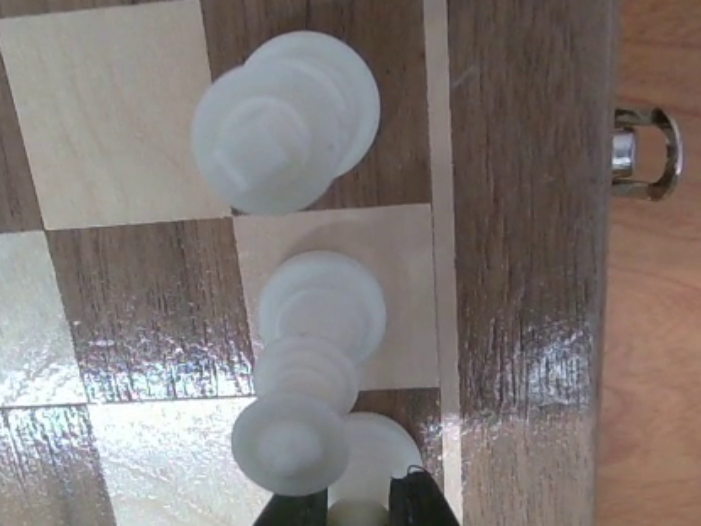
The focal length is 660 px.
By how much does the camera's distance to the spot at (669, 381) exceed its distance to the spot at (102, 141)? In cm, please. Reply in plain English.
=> Roughly 3.4 cm farther from the camera.
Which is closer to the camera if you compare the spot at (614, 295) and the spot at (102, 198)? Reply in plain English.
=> The spot at (102, 198), by the look of it.
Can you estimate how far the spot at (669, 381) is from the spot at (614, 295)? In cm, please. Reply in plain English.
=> The distance is about 2.3 cm.
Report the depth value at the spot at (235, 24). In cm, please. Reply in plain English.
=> Roughly 9.1 cm.
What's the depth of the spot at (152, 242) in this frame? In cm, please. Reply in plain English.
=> Depth: 10.2 cm.
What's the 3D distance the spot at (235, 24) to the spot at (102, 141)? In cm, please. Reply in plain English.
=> The distance is about 2.6 cm.
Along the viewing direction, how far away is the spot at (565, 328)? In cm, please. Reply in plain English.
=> Maybe 10.3 cm.
